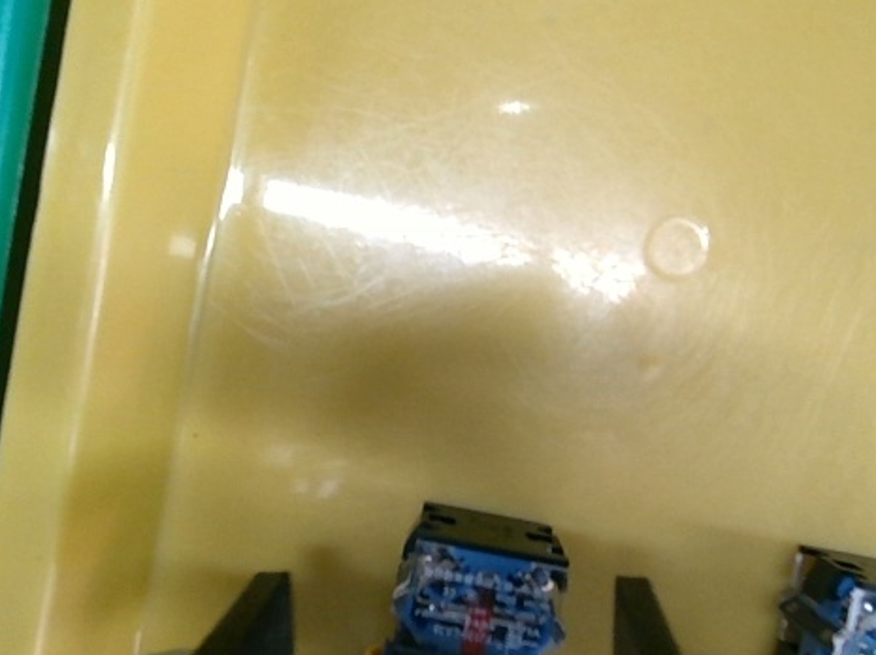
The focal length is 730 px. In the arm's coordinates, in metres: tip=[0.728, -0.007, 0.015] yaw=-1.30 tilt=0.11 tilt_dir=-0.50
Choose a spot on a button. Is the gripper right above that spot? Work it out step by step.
Button: pixel (470, 614)
Where the gripper would land: (457, 608)
Error right in the image ~ 0.003 m
Error up in the image ~ 0.002 m
Image right, in the arm's axes = (cos(yaw), sin(yaw)) = (cos(-1.30), sin(-1.30)) = (0.267, -0.964)
Image up, in the arm's axes = (-sin(yaw), cos(yaw)) = (0.964, 0.267)
Move = error right * image right + error up * image up = 0.003 * (0.267, -0.964) + 0.002 * (0.964, 0.267) = (0.003, -0.002) m
Goal = tip + move = (0.728, -0.007) + (0.003, -0.002) = (0.731, -0.009) m
Distance to move = sqrt(0.003**2 + (-0.002)**2) = 0.004 m
Lined up (within 0.02 m)? 0.004 < 0.02, so yes
